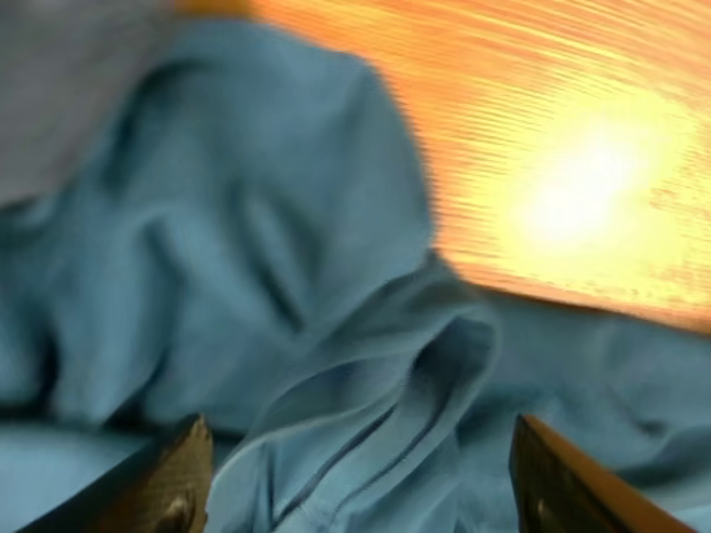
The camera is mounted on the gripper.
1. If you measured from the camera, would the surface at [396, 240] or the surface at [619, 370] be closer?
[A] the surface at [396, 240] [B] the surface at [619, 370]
[A] the surface at [396, 240]
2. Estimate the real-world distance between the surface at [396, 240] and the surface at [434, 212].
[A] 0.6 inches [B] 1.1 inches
[B] 1.1 inches
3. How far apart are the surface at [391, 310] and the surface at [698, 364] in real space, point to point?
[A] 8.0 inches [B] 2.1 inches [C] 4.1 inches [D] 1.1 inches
[A] 8.0 inches
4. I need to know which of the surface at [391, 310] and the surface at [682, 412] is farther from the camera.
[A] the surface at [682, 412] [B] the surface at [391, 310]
[A] the surface at [682, 412]
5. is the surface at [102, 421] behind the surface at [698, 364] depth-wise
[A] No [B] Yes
[A] No
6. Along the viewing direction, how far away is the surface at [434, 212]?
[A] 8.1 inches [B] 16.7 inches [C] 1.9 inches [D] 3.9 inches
[A] 8.1 inches
